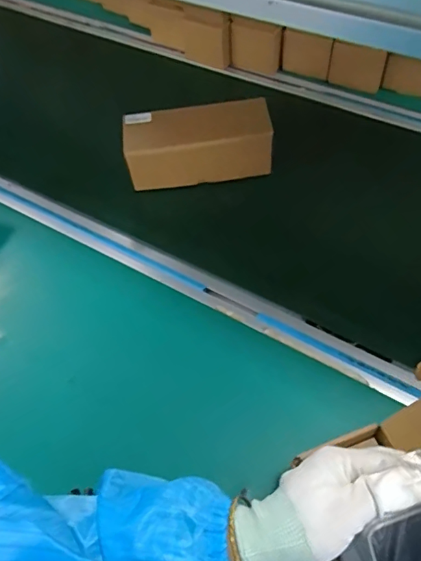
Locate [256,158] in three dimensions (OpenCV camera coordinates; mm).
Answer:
(70, -187, 733)

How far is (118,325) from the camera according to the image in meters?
0.63

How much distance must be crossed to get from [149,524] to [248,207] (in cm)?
53.8

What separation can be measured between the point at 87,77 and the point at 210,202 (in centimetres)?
71.1

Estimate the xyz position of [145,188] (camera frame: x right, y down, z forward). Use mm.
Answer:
(-105, -147, 758)

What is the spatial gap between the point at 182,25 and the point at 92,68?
371mm

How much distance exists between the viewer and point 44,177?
1.51m

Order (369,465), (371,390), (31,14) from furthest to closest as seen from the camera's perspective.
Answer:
1. (31,14)
2. (371,390)
3. (369,465)

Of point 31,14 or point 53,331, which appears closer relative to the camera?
point 53,331

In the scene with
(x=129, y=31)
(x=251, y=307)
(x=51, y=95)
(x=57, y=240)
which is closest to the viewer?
(x=251, y=307)

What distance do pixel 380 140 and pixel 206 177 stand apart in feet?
0.92

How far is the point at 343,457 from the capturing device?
303 millimetres

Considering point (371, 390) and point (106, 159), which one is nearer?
point (371, 390)

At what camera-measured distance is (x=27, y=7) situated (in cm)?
111.6

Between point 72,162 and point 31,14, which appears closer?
point 31,14

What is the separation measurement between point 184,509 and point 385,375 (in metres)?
0.35

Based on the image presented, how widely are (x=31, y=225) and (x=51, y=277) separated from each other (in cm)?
10.5

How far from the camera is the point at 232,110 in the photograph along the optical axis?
72.7cm

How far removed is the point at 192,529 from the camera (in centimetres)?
29.2

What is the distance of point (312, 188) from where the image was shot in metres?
0.76

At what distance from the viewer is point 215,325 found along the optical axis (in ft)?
2.01

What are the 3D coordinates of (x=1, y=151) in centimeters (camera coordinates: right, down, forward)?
(-63.7, -39.1, 144.1)

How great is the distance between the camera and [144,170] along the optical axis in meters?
0.73
